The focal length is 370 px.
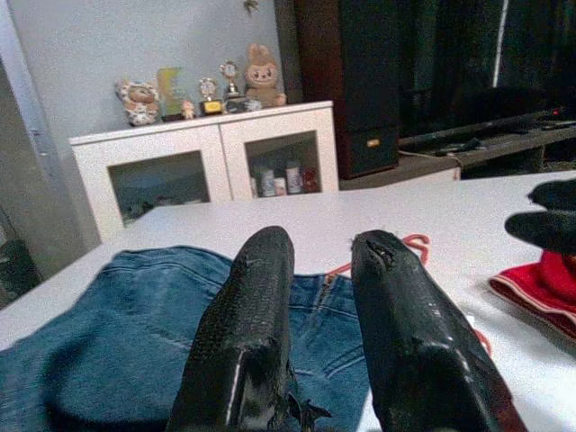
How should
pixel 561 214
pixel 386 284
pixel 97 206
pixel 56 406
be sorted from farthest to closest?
pixel 97 206
pixel 561 214
pixel 56 406
pixel 386 284

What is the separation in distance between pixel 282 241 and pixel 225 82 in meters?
1.345

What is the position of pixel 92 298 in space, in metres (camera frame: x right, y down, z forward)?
(-0.189, 0.080, 0.353)

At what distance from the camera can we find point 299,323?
1.070ft

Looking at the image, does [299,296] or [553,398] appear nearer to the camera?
[553,398]

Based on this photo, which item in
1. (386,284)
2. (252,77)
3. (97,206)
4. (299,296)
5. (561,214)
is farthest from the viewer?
(252,77)

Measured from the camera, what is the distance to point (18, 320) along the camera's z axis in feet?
1.362

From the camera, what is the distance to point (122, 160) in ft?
3.093

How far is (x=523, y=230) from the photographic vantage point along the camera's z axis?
0.248m

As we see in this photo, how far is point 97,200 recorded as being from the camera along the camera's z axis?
3.093 feet

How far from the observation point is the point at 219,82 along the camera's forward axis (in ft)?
4.326

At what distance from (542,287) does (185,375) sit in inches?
14.81

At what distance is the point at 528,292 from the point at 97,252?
61.9 centimetres

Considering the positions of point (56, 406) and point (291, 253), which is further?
point (56, 406)

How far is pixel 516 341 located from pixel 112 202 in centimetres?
93.8

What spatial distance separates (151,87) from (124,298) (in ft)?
3.542

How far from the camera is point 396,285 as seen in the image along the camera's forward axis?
0.230 ft

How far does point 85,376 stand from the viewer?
0.151 meters

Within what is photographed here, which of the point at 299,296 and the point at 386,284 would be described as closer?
the point at 386,284

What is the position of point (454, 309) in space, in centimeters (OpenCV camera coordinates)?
(3.1, 1.7, 6.7)

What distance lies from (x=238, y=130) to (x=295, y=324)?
808mm

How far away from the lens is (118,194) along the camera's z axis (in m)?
0.968

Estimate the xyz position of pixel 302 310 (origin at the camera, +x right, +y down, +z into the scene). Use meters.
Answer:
(0.013, 0.087, 0.336)
